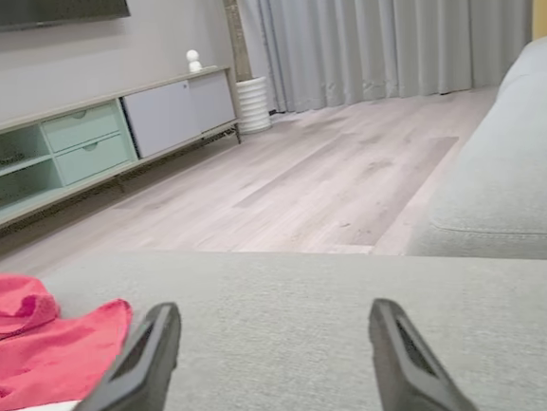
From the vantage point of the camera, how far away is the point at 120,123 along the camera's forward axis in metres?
2.38

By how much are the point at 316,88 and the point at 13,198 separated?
2.60m

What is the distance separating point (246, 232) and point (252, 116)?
1.95 meters

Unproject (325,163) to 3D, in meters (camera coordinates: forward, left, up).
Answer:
(2.304, -0.249, 0.194)

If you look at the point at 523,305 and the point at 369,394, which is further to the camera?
the point at 523,305

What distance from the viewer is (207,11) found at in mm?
3471

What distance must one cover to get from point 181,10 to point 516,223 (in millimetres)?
3146

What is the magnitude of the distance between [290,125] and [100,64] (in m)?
1.37

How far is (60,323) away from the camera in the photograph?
39.6 cm

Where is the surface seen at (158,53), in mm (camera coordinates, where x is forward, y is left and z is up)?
(3072, 717, 933)

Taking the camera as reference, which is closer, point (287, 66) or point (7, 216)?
point (7, 216)

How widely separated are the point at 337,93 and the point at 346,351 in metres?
3.78

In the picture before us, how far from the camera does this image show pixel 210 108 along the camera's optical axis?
2959 mm

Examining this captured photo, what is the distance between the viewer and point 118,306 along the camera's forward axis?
1.289ft

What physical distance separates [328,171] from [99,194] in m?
1.32

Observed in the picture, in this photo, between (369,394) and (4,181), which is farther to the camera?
(4,181)

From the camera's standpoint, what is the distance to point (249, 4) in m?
3.93

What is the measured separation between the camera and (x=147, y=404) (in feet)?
0.26

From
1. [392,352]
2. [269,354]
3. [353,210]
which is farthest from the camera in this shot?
[353,210]

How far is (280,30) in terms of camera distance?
3960 mm

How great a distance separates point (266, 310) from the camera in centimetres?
35.7

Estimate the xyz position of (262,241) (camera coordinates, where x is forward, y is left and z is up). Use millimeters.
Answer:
(1506, 37, -117)

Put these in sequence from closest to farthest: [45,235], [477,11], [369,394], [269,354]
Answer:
[369,394] → [269,354] → [45,235] → [477,11]
